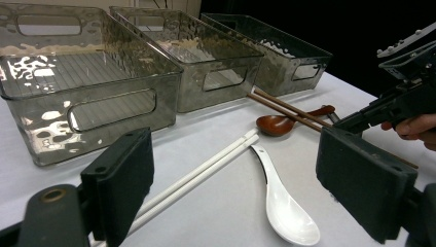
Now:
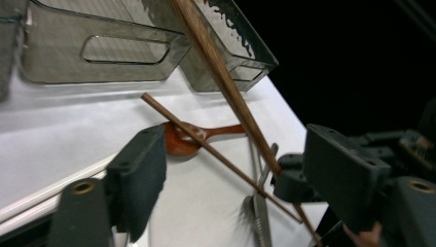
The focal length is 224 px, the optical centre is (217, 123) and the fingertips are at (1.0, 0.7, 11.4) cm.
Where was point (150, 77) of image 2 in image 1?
[239, 95]
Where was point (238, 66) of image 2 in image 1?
[298, 66]
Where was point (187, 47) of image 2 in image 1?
[257, 66]
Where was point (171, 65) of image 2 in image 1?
[250, 83]
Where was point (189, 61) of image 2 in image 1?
[261, 77]
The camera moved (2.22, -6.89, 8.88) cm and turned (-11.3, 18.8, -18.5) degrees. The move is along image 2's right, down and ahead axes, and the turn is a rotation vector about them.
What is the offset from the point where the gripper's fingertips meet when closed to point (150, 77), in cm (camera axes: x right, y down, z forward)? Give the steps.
Same point in image 1: (239, 95)
Lens distortion: small
With the camera's turn undone = (239, 95) rotated by (11.3, -18.8, 18.5) degrees = (181, 45)
Shift in y = 45 - 77 = -32 px
Pixels from centre = 45 - 123 = -78 px
Depth = (focal length * move down - pixels from centre * move ahead) / shift = (224 * (-6.89) - (-78) * 8.88) / (-32) = (-1543.36 - (-692.64)) / (-32) = -850.72 / (-32) = 26.6 cm
Right of the camera = (x - centre x) * depth / focal length = (150 - 217) * 26.6 / 224 = -8.0 cm
Down from the camera = (y - centre y) * depth / focal length = (77 - 123) * 26.6 / 224 = -5.5 cm
From the fingertips = (right, down, depth) - fingertips = (-8.0, -5.5, 26.6) - (1.0, 0.7, 11.4) = (-9.0, -6.2, 15.2) cm
Between the fingers? no
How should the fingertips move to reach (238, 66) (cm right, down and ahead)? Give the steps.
Same point in image 1: (298, 66)
Lens distortion: small
With the camera's turn undone = (298, 66) rotated by (11.3, -18.8, 18.5) degrees = (245, 40)
Shift in y = 40 - 66 = -26 px
Pixels from centre = 40 - 123 = -83 px
Depth = (focal length * move down - pixels from centre * move ahead) / shift = (224 * (-6.89) - (-83) * 8.88) / (-26) = (-1543.36 - (-737.04)) / (-26) = -806.32 / (-26) = 31.0 cm
Right of the camera = (x - centre x) * depth / focal length = (238 - 217) * 31.0 / 224 = 2.9 cm
Down from the camera = (y - centre y) * depth / focal length = (66 - 123) * 31.0 / 224 = -7.9 cm
From the fingertips = (right, down, depth) - fingertips = (2.9, -7.9, 31.0) - (1.0, 0.7, 11.4) = (1.9, -8.6, 19.6) cm
Between the fingers? no
